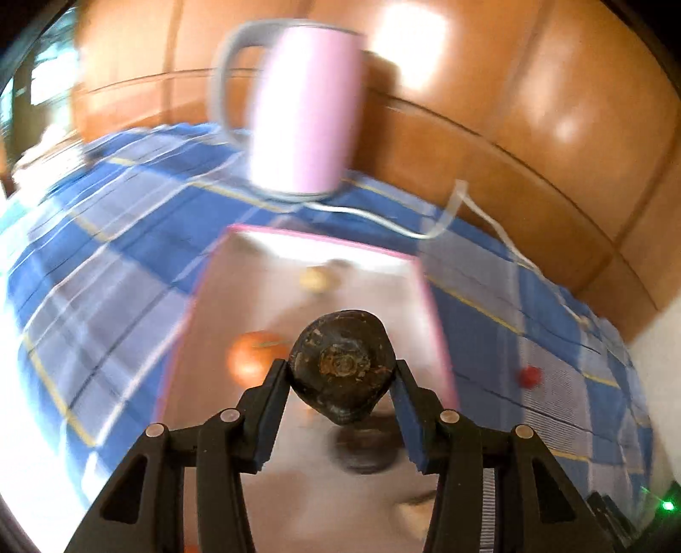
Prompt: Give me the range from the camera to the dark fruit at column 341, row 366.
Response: 4.0 inches

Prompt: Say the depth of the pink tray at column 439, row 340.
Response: 7.7 inches

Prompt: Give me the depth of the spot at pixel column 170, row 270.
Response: 8.3 inches

